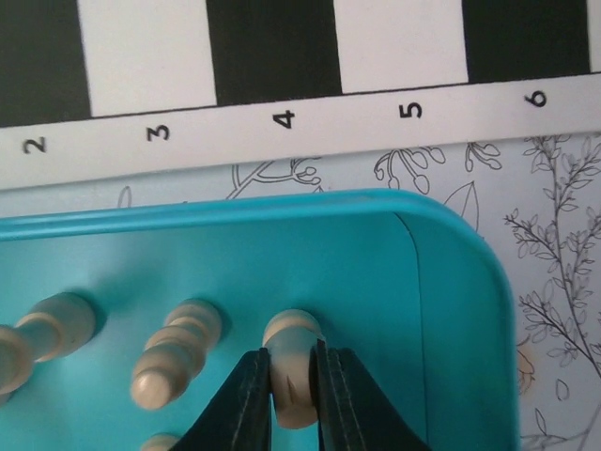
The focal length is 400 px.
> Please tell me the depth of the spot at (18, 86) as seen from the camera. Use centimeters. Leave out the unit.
11.7
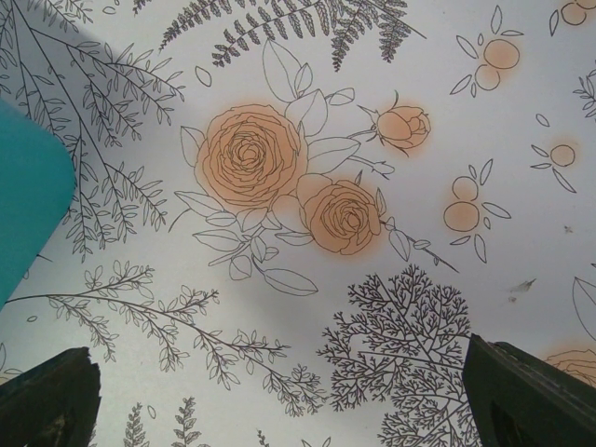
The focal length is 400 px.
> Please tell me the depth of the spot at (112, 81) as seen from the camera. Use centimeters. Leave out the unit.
15.1
